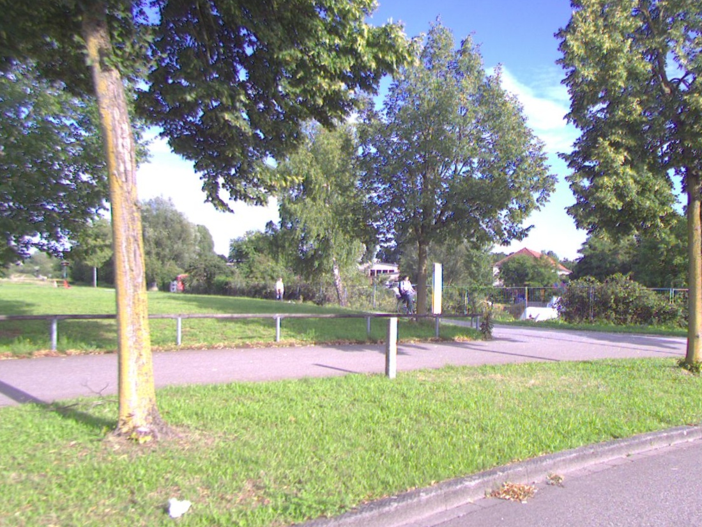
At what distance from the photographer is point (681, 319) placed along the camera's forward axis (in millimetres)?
27119

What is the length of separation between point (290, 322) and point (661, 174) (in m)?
10.2

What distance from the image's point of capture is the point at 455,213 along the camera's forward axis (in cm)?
1766

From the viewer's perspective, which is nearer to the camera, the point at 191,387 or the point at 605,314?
the point at 191,387

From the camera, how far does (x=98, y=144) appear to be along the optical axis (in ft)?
38.1

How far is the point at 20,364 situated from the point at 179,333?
4240mm

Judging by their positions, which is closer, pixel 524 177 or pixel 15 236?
pixel 15 236

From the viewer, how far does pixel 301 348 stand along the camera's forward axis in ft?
43.5

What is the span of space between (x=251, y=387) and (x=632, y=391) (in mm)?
5387

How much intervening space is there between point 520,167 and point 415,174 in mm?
3349

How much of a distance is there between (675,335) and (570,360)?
30.3 ft

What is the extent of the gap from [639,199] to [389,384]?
15.6 ft

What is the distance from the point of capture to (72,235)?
13635 mm

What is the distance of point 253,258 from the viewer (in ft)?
235

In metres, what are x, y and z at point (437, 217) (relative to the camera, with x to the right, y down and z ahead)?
(2.62, -1.31, 19.13)

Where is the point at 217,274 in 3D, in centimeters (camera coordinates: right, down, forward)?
(-1372, 108, 6625)

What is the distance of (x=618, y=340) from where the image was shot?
1755 cm

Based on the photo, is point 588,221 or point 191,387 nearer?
point 191,387

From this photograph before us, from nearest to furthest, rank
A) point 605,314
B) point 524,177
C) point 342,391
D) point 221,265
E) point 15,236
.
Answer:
point 342,391
point 15,236
point 524,177
point 605,314
point 221,265

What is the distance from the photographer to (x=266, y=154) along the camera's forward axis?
8446mm

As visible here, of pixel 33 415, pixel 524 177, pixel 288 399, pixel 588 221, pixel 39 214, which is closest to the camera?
pixel 33 415

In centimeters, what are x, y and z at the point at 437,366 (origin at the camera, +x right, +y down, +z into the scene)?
(160, 180, 1146)

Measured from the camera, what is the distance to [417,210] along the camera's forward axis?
1959 cm
